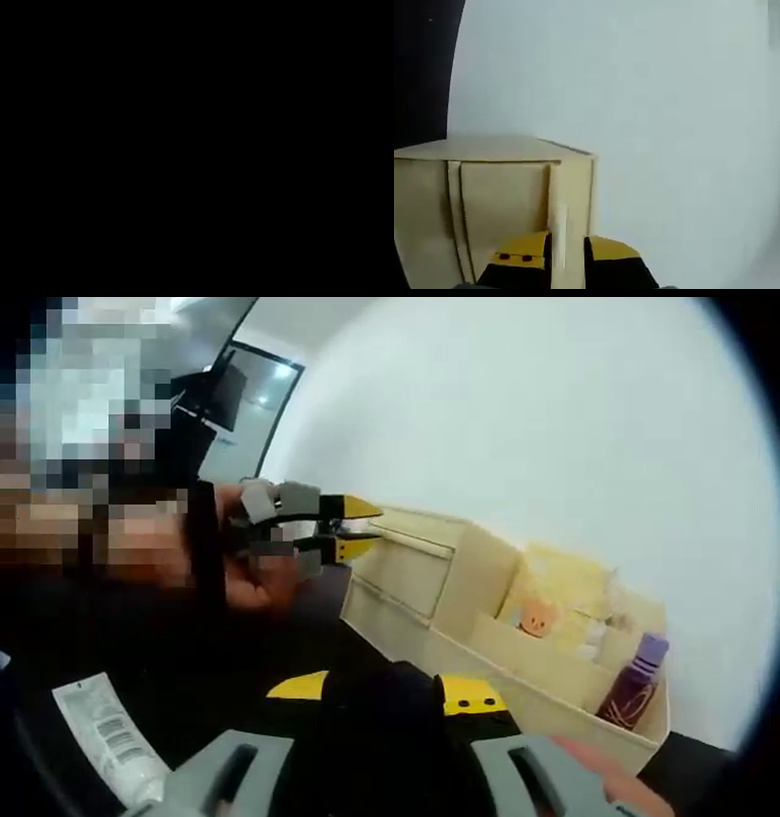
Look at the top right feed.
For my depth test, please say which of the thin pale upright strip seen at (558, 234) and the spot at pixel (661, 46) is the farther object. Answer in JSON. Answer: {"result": "spot at pixel (661, 46)"}
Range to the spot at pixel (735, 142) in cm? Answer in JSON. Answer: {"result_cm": 55.2}
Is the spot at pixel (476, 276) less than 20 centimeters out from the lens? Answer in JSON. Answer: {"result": true}
